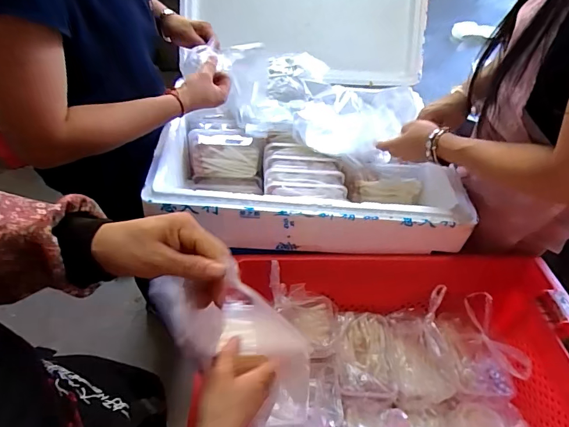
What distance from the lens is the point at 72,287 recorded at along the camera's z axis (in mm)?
373

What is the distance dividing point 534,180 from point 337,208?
11.58 inches

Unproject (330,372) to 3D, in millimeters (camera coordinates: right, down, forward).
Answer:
(86, 295, 767)

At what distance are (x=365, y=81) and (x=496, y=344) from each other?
648mm

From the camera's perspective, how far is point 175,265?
34.7cm

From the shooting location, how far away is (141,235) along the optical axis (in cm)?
34.7

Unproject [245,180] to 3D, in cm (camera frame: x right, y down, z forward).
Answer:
(-9.0, -7.7, 95.9)

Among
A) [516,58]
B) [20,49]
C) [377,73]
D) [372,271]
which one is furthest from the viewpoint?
[377,73]

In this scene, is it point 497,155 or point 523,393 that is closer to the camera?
point 497,155

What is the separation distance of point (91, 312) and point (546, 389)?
1.387 metres

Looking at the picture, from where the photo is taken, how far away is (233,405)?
0.409 meters

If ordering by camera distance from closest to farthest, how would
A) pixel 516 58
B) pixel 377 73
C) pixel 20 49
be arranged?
pixel 20 49 < pixel 516 58 < pixel 377 73

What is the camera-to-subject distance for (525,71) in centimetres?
56.1

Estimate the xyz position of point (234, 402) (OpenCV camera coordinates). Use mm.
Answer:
(-50, 188, 411)

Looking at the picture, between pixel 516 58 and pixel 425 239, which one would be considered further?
pixel 425 239

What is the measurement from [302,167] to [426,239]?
0.941 feet

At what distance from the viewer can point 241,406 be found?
412 mm

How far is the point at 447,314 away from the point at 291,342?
457 millimetres

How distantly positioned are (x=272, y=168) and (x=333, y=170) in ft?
0.422

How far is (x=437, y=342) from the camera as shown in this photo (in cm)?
76.5

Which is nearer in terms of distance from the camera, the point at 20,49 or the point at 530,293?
the point at 20,49

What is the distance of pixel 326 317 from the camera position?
79.3cm

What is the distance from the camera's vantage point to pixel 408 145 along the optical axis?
30.48 inches
